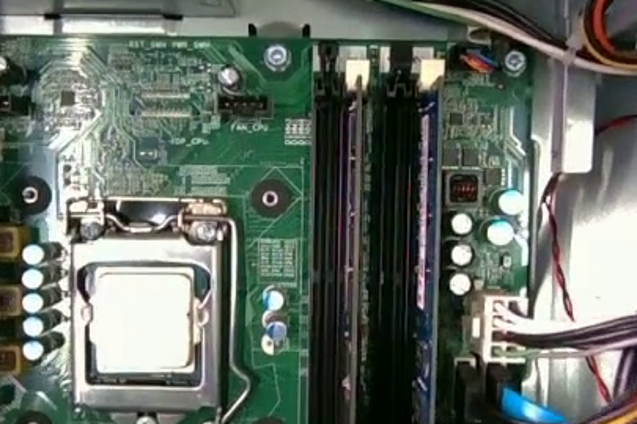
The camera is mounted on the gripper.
Query: the silver square processor @ (142, 330), width
In mm, please. No need to be exact.
Result: 31
Query: Give me the depth of the silver square processor @ (142, 330). In mm, please. No need to be exact.
Result: 191
